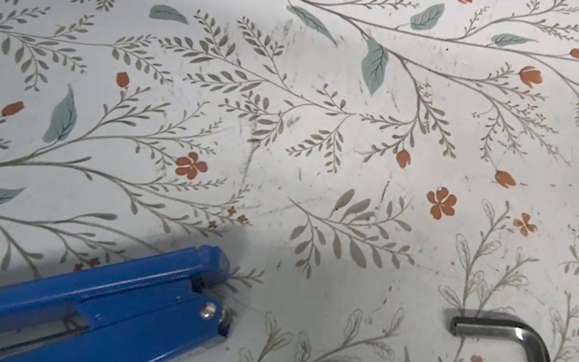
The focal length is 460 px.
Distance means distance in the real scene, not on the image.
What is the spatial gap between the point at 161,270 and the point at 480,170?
15.9 cm

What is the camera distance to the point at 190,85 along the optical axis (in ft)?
0.91

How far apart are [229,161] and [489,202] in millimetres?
137

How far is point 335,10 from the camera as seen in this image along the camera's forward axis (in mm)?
294

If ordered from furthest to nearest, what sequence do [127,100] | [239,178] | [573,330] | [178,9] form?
[178,9] → [127,100] → [239,178] → [573,330]

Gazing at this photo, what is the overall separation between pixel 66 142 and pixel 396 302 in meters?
0.18

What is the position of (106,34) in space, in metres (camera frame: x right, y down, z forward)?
(-0.097, -0.077, 0.296)

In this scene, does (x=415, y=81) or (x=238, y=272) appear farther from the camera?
(x=415, y=81)

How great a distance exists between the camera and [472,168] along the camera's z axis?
23.6 cm

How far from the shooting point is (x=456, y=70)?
0.27 m

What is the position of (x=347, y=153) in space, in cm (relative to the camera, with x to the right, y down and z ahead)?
(3.2, -1.4, 24.8)

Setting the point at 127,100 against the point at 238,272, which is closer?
the point at 238,272

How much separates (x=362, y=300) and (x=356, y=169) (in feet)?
0.21

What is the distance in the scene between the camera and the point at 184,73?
0.918 ft

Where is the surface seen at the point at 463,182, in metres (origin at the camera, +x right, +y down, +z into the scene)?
(0.093, 0.001, 0.233)

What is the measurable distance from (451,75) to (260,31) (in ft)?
0.39

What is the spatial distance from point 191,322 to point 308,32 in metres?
0.17

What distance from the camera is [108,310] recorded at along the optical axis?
197 millimetres

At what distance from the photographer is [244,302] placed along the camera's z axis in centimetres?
21.9

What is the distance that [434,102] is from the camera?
0.844ft

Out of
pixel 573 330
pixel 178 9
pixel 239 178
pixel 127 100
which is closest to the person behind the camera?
pixel 573 330

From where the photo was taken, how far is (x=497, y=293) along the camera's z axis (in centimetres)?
20.5

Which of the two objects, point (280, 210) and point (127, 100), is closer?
point (280, 210)
